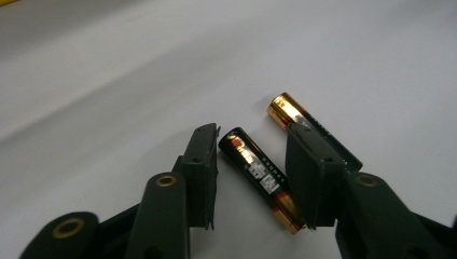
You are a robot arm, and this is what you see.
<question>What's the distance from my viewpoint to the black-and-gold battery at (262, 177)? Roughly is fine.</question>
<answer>~10 centimetres</answer>
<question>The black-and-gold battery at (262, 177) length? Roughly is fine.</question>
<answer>~5 centimetres</answer>
